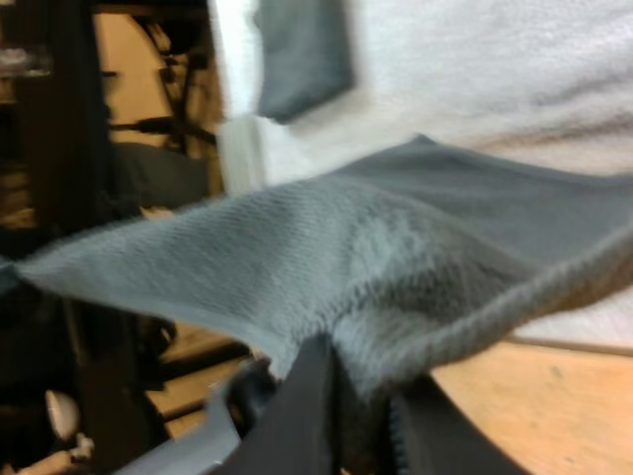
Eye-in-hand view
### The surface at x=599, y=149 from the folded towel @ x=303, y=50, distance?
About 314 millimetres

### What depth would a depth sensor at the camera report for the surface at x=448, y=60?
About 473 millimetres

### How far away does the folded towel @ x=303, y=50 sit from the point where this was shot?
About 593 millimetres

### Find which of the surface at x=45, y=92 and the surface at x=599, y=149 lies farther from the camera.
The surface at x=45, y=92

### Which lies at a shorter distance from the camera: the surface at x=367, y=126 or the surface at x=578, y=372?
The surface at x=578, y=372

